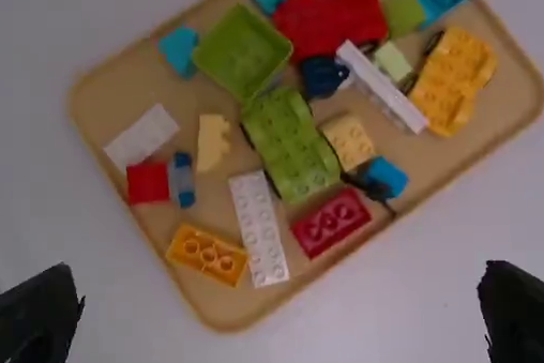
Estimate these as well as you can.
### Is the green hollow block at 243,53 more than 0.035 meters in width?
Yes.

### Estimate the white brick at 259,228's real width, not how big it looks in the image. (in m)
0.032

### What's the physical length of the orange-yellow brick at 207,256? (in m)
0.065

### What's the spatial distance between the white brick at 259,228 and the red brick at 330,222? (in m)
0.061

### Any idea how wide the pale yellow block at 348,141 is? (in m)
0.032

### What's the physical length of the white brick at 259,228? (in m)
0.097

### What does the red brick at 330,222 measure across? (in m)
0.036

